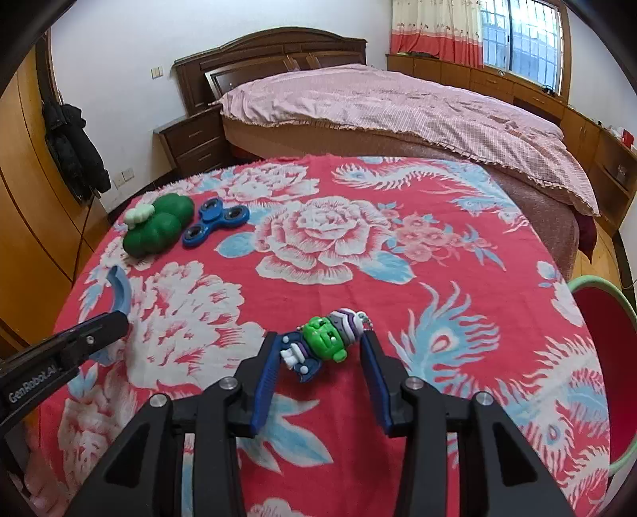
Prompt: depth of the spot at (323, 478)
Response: 9.0 cm.

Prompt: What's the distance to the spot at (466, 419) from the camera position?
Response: 6.1 cm.

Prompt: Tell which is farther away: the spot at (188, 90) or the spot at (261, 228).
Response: The spot at (188, 90).

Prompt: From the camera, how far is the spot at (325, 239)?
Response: 19.6 cm.

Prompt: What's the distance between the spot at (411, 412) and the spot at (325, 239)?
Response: 15.1 cm.

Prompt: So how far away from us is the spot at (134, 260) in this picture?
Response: 21.3 cm.

